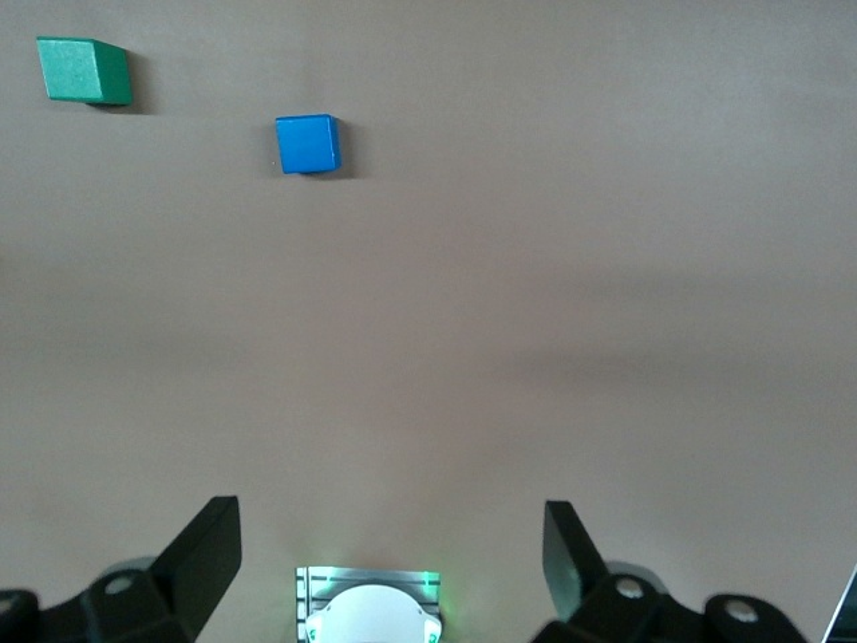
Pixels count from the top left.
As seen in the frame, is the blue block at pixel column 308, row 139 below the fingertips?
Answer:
No.
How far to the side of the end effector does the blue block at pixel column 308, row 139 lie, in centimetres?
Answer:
My estimate is 10.0 centimetres left.
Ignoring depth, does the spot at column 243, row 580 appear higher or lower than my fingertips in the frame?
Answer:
The spot at column 243, row 580 is lower in the frame.
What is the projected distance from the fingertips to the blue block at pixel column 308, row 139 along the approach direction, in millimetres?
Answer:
Approximately 338 millimetres.
